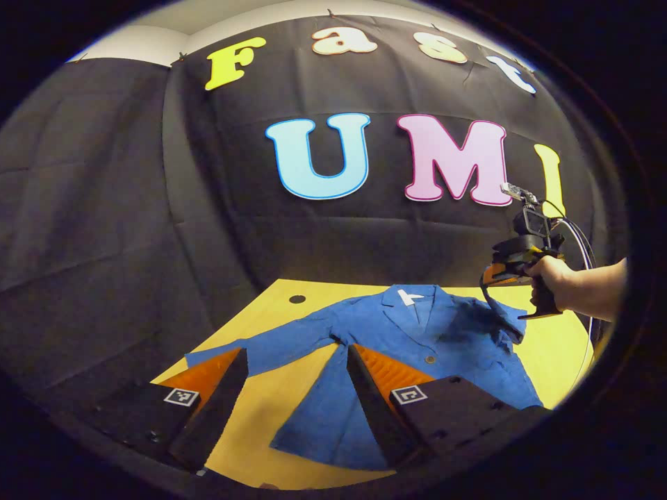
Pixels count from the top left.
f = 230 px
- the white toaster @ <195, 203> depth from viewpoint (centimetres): Not in view.
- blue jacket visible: 1.
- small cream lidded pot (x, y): Can't see any small cream lidded pot.
